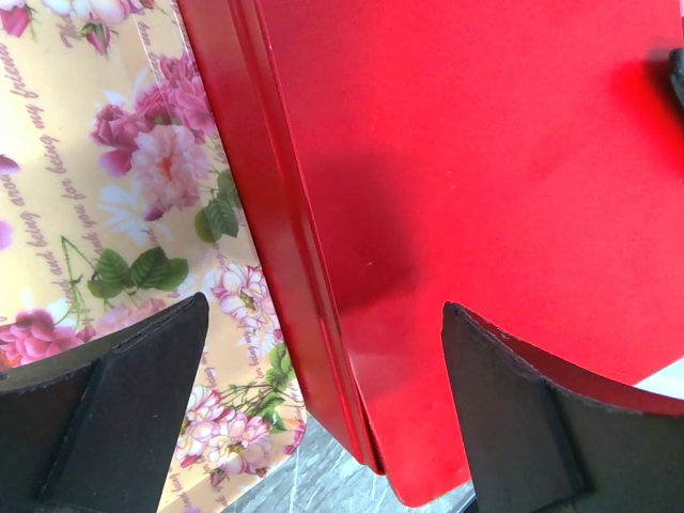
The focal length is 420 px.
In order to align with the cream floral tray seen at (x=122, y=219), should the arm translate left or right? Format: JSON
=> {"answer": "left"}
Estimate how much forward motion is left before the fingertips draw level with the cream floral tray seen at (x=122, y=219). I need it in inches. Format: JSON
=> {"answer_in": 1.1}
